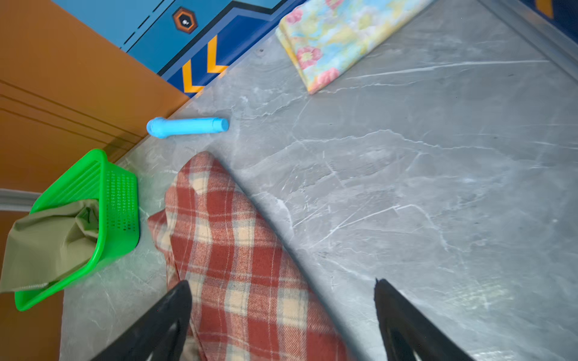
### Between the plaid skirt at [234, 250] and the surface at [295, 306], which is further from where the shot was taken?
The plaid skirt at [234, 250]

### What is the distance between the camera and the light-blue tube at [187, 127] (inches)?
Around 17.8in

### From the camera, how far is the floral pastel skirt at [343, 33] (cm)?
Around 32.6cm

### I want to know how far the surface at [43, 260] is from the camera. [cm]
Around 54.1cm

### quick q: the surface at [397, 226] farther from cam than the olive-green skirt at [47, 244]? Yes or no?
No

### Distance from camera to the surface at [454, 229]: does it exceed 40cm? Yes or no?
No

